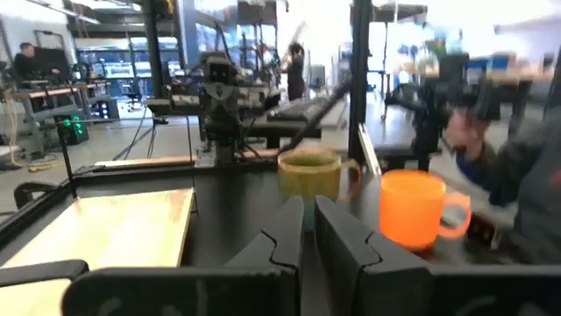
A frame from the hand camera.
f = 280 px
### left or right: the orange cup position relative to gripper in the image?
Right

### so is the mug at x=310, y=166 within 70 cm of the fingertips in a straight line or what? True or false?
True

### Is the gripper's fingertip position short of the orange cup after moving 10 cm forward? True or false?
True

